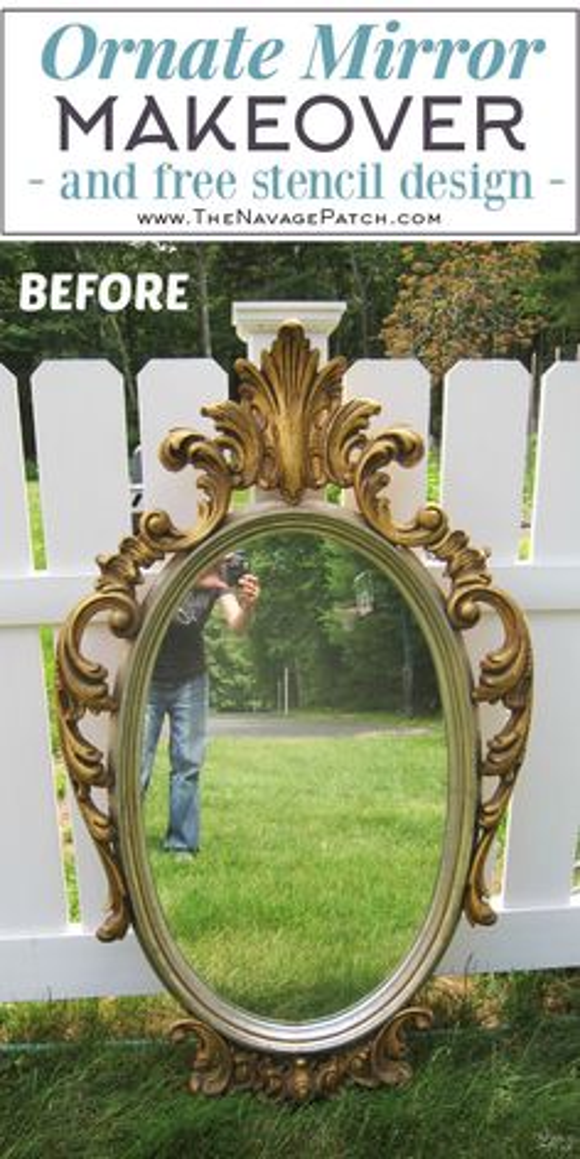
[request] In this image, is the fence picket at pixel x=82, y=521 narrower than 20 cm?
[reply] Yes
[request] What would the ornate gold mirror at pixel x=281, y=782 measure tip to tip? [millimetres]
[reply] 1058 mm
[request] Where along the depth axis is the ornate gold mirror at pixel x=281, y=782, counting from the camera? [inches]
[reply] 95.1 in
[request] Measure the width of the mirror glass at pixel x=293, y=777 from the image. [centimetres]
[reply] 41.5 cm
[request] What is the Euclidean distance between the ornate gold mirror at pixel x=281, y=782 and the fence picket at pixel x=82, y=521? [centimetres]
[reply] 45.4 cm
